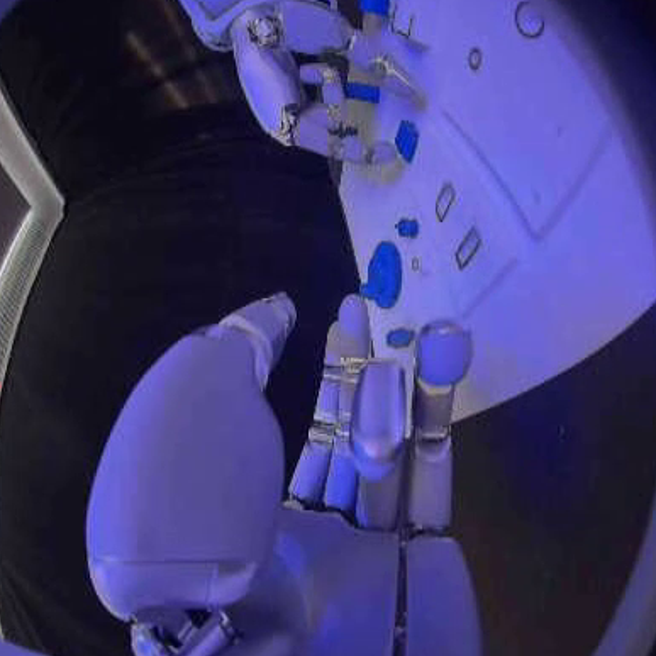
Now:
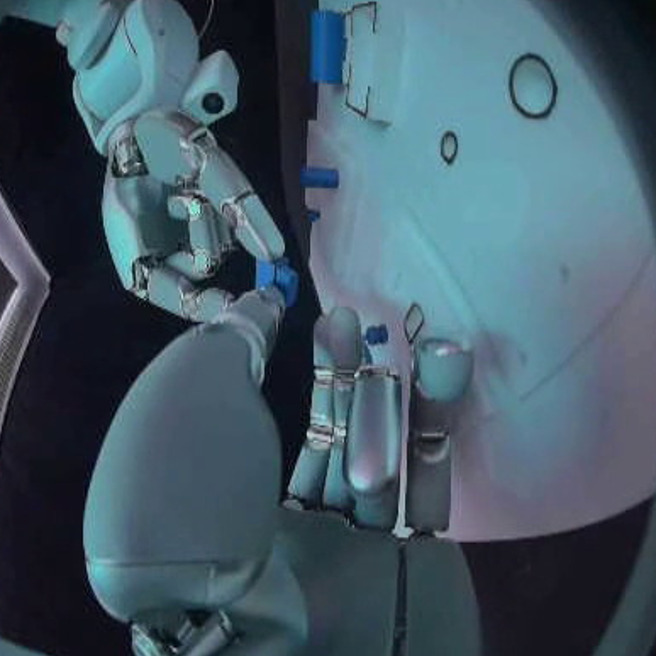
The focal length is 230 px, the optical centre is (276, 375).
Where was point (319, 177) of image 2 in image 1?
[360, 92]
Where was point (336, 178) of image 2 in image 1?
[376, 94]
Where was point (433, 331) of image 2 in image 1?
[461, 204]
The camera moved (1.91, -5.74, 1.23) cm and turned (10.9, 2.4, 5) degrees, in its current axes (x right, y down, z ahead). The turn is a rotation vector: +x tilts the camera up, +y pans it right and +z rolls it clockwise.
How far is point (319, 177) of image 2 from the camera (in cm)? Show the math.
In image 1: (360, 92)
Lens distortion: too large to triangulate
Depth by eye ≈ 19.6 cm
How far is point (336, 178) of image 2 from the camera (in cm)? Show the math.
In image 1: (376, 94)
Lens distortion: too large to triangulate
Depth by eye ≈ 19.7 cm
